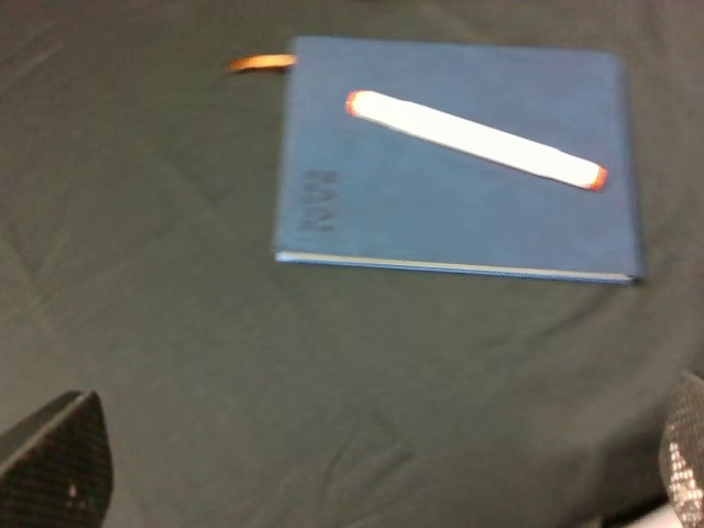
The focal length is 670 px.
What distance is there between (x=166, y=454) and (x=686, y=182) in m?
0.400

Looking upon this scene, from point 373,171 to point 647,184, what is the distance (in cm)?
17.2

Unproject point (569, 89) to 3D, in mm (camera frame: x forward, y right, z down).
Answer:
(426, 134, -113)

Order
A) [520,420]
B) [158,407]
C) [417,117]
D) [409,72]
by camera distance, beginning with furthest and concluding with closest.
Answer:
[409,72] → [417,117] → [520,420] → [158,407]

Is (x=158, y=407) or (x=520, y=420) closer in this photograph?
(x=158, y=407)

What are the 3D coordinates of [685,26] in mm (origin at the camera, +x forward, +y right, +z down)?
(461, 225, -165)

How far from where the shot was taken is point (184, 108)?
17.26 inches

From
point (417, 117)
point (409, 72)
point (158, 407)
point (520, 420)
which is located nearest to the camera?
point (158, 407)

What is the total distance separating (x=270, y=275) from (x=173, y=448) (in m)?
0.285

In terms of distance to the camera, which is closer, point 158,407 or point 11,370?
point 158,407

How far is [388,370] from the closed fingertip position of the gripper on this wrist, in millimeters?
261

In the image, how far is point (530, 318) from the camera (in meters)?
0.393

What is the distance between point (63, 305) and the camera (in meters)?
0.395

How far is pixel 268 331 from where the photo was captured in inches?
15.34

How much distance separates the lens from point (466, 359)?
385 millimetres

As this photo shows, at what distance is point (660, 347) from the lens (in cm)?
38.9

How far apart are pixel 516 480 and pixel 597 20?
31.1 cm

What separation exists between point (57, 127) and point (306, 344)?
0.217 m

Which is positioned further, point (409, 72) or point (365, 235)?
point (409, 72)

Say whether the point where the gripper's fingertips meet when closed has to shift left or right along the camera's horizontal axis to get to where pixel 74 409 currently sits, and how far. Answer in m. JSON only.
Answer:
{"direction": "left", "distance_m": 0.046}

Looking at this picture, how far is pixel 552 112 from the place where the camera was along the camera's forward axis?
42.0 cm

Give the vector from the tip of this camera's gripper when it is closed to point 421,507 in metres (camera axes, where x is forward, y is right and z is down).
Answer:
(0.236, 0.031, 0.098)

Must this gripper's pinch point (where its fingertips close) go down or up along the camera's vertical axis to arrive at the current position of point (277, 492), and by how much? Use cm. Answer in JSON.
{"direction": "down", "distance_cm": 9.1}

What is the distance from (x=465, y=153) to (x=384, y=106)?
0.188 feet

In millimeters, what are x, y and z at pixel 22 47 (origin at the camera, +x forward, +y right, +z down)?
(454, -226, -148)

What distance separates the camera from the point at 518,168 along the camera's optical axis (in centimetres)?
40.3

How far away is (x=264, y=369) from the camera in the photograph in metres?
0.383
